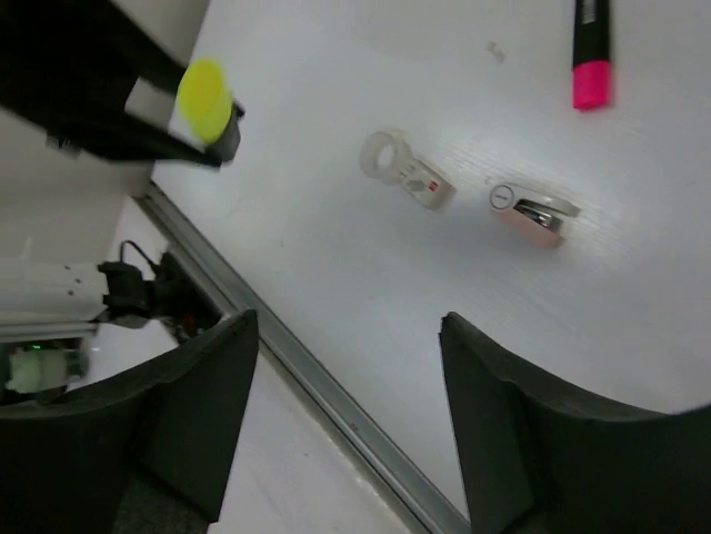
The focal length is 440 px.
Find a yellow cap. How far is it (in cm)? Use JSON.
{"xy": [203, 91], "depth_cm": 16.9}
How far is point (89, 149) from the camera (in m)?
0.244
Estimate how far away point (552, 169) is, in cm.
37.4
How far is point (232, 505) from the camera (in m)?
0.617
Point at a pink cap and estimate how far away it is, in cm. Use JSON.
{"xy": [591, 77], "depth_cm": 34.4}
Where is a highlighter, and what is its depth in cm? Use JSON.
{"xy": [591, 43], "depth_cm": 34.6}
